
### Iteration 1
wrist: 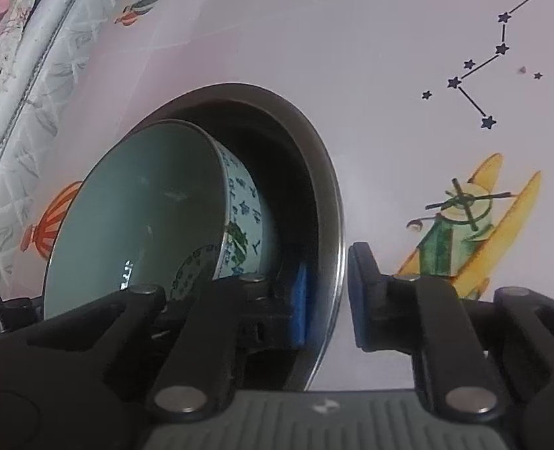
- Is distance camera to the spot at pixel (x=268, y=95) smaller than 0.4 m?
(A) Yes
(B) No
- (A) Yes
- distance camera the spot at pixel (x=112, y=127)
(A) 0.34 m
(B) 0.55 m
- (A) 0.34 m
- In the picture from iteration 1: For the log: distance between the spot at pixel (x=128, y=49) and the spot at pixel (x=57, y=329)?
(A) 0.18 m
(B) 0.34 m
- (B) 0.34 m
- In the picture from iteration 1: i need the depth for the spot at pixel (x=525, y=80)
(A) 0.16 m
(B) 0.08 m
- (A) 0.16 m

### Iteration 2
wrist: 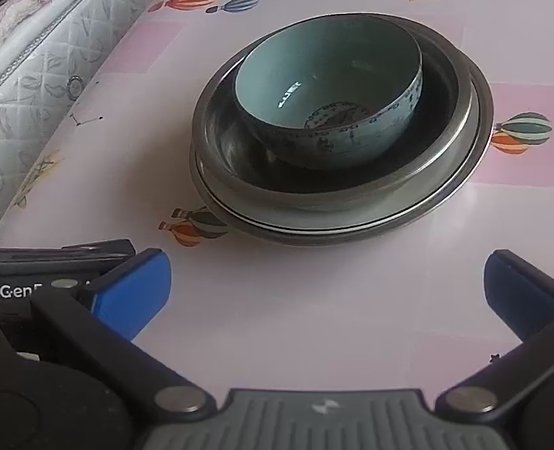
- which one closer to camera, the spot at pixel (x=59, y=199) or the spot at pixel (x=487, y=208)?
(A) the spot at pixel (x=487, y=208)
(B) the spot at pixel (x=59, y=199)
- (A) the spot at pixel (x=487, y=208)
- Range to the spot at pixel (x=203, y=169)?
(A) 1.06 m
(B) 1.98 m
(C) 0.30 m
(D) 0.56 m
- (C) 0.30 m
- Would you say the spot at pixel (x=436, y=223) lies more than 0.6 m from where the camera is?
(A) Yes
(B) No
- (B) No
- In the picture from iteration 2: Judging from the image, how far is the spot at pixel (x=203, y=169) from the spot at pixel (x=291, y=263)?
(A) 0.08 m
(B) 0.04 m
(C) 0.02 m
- (A) 0.08 m
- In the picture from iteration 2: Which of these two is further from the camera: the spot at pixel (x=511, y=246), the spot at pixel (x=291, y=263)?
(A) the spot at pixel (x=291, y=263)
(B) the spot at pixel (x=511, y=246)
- (A) the spot at pixel (x=291, y=263)
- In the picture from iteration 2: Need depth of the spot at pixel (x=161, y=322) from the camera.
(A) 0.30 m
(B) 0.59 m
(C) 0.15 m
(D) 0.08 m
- (A) 0.30 m
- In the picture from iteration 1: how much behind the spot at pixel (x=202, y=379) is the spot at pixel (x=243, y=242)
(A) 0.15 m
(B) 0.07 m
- (B) 0.07 m
